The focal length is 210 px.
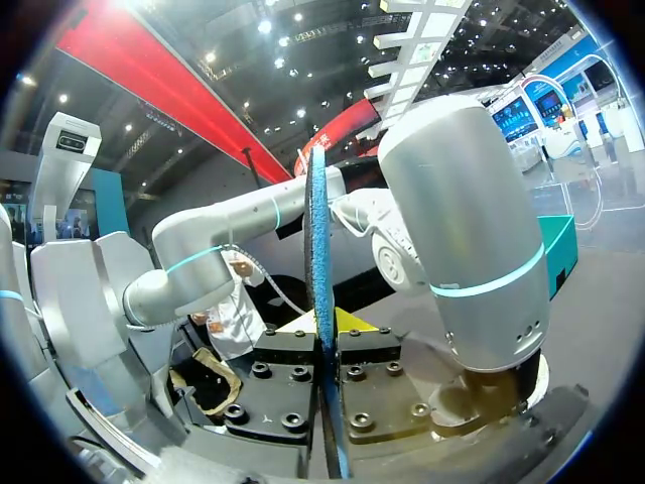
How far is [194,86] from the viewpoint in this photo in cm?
342.6

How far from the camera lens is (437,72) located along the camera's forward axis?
16.721ft

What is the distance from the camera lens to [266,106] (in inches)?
208.13

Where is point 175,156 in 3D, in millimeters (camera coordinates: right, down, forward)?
(-4604, -2286, 5024)

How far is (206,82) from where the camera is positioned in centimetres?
365.4

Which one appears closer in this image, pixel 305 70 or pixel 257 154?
pixel 305 70

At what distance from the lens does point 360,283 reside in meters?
2.638

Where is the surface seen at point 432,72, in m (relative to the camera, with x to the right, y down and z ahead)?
(3.644, -5.525, 5.184)

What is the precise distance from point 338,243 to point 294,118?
5.329 meters

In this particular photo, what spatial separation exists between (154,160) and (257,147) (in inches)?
135.64

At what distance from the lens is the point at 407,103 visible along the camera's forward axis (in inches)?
241.44

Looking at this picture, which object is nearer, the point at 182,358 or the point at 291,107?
the point at 182,358

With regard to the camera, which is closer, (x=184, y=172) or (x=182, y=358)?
(x=182, y=358)

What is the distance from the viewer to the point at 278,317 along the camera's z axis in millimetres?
2528

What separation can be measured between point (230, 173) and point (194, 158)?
1.365 m

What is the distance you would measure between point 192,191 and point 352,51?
6538 millimetres

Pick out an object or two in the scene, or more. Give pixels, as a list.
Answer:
- insole [318,252]

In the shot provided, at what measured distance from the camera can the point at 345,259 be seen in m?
2.637
